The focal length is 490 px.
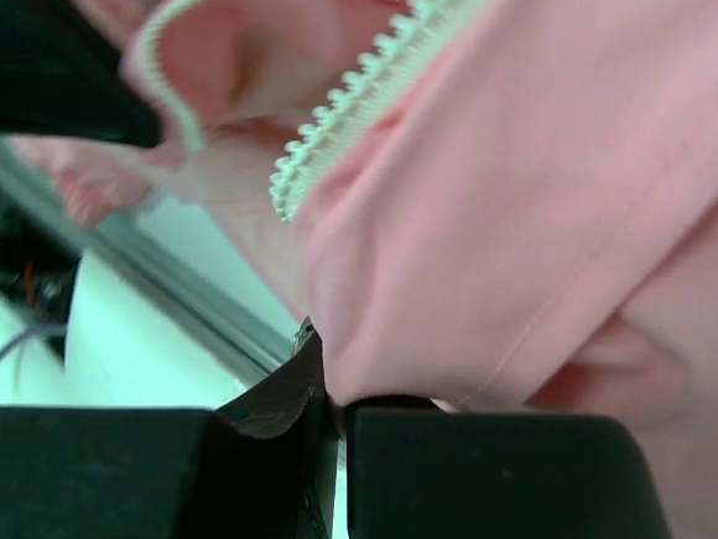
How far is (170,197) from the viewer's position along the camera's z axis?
0.35 meters

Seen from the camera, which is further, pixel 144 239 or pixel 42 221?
pixel 42 221

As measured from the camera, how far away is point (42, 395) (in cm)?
48.0

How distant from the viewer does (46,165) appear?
34.4 cm

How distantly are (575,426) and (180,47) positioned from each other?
16.5 cm

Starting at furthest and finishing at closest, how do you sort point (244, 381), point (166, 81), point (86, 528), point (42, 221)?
1. point (42, 221)
2. point (244, 381)
3. point (166, 81)
4. point (86, 528)

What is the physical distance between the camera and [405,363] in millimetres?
82

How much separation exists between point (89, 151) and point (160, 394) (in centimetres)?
18.4

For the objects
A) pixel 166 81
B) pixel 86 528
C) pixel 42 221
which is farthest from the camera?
pixel 42 221

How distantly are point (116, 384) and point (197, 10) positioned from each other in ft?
1.13

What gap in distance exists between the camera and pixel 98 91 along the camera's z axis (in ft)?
0.57

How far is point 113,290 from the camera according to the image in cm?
39.4

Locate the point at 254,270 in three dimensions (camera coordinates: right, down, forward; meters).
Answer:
(-0.065, 0.001, 0.303)

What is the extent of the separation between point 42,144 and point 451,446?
1.275 feet

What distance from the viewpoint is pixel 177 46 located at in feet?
0.51

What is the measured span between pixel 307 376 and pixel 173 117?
12.9 centimetres

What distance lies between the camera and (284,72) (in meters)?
0.19

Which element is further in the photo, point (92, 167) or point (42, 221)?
point (42, 221)

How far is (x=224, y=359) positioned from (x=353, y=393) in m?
0.27

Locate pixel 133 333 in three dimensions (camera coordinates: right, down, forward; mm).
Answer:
(-178, 51, 386)

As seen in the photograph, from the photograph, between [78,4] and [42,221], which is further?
[42,221]

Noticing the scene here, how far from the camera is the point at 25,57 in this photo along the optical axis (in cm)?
16.4

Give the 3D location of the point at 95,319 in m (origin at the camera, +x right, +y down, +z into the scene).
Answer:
(-0.222, 0.042, 0.412)
